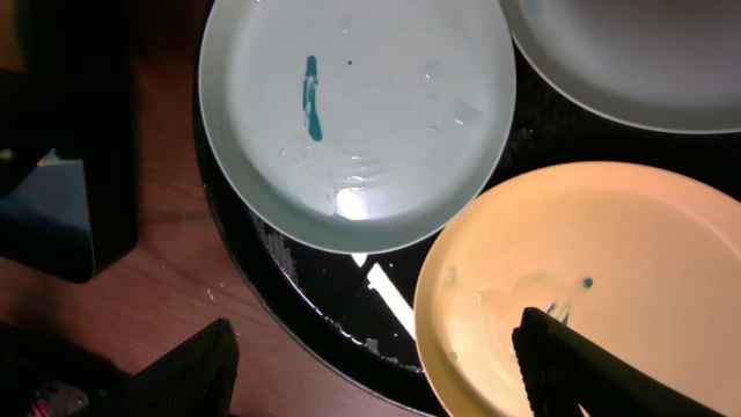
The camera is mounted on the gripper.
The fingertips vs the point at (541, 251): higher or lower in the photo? Lower
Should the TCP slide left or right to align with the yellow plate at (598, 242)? Right
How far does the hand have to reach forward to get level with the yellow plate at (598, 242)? 10.8 cm
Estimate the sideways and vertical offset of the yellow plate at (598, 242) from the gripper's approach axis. Right 12.6 cm, then down 3.2 cm
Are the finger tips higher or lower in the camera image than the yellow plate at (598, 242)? Lower
